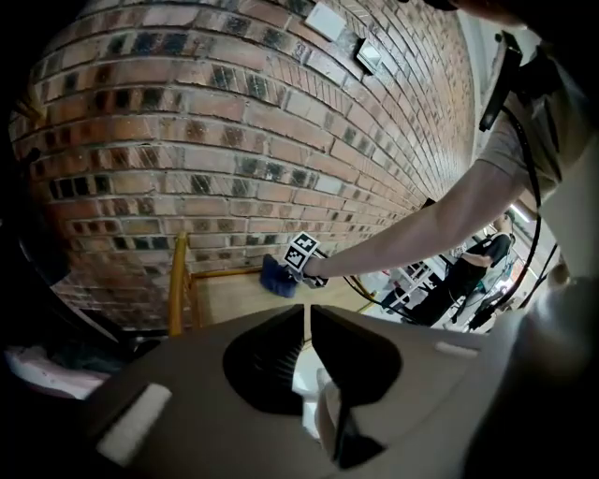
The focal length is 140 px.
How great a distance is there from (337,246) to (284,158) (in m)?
0.586

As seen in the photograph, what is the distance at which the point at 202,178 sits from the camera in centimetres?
27.8

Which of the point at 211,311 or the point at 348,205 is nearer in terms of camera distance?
the point at 211,311

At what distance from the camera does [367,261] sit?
0.950 ft

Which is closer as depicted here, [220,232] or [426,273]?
[220,232]

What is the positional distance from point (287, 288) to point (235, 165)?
38.8 cm

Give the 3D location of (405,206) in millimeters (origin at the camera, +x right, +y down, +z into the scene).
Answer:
(800, -252, 942)

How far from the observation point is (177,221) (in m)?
0.303

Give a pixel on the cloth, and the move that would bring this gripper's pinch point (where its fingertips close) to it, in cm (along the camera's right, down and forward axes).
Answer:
(276, 279), offset (-9.3, 8.1, 34.0)

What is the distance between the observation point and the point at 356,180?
51.8 centimetres

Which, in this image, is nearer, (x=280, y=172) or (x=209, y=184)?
(x=209, y=184)

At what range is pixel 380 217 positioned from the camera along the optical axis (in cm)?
83.6

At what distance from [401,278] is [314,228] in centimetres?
156.8

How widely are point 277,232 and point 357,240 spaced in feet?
1.953

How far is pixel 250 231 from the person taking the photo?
0.448 meters

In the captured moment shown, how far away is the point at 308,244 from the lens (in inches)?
15.13

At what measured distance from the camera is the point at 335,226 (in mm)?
661

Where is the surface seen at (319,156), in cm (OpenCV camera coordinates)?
(5.0, -24.4, 38.3)
